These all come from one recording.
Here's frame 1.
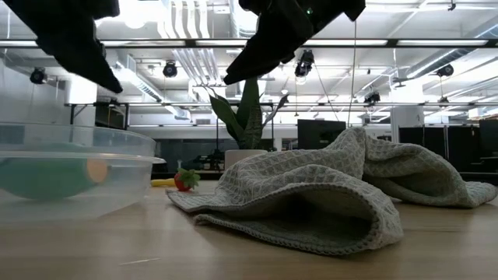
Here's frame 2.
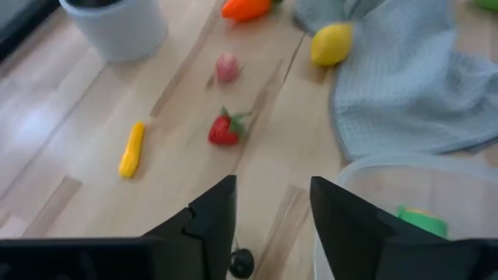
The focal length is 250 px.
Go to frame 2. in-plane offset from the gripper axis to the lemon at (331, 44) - Right by 80 mm / up by 62 mm
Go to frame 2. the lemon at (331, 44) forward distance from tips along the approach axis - 209 mm
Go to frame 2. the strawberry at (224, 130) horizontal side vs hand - Left
